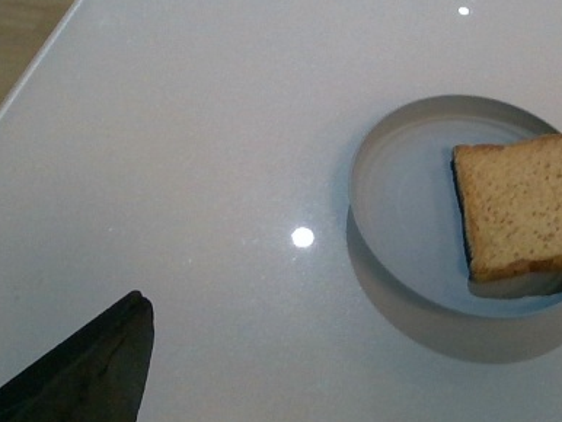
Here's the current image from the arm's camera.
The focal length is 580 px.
Q: Would the bread at (556, 204) remain out ahead of the end effector after it moves 59 cm forward?
1: Yes
2: No
A: 2
Q: sideways offset the bread at (556, 204) vs gripper
1: 16 cm to the left
2: 16 cm to the right
A: 2
